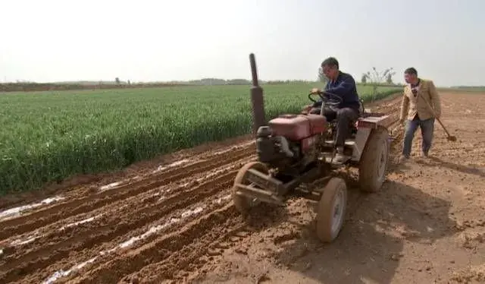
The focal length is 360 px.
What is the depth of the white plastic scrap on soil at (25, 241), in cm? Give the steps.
Opposite edges: (10, 244), (41, 236)
Physical span ≈ 35.1 cm
Span in the image = √((41 − 10)² + (244 − 236)²) = 32 px
Depth = focal length × physical span ÷ span in the image = 360 × 35.1 ÷ 32 = 394.9 cm
